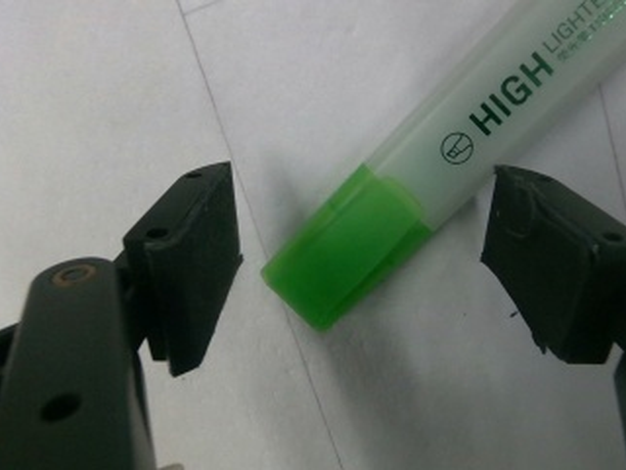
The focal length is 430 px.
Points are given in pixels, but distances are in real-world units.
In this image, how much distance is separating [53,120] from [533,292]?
135mm

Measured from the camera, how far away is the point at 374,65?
4.19 inches

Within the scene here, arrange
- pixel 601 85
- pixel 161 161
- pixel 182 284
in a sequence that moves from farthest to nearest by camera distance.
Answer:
pixel 161 161 > pixel 601 85 > pixel 182 284

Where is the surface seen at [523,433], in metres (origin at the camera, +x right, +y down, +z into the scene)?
(0.061, 0.057, 0.119)

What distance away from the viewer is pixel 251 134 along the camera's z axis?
0.12 meters

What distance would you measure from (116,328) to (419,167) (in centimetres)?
6.8

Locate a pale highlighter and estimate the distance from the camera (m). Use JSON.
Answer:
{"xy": [497, 108], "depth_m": 0.090}

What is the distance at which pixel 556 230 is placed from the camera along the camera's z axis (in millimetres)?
75

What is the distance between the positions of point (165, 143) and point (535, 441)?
0.14 m

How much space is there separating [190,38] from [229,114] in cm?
2.2

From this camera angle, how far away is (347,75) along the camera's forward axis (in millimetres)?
108

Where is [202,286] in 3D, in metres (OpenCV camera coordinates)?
(-0.022, 0.010, 0.085)

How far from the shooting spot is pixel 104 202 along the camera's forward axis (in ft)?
0.42

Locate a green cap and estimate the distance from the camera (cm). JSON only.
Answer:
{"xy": [351, 243], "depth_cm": 10.3}

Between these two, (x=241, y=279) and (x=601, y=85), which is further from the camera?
(x=241, y=279)

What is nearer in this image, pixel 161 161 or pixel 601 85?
pixel 601 85

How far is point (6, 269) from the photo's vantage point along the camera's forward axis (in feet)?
0.46

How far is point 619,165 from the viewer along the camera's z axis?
10.0cm

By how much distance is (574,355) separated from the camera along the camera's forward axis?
7.8 cm
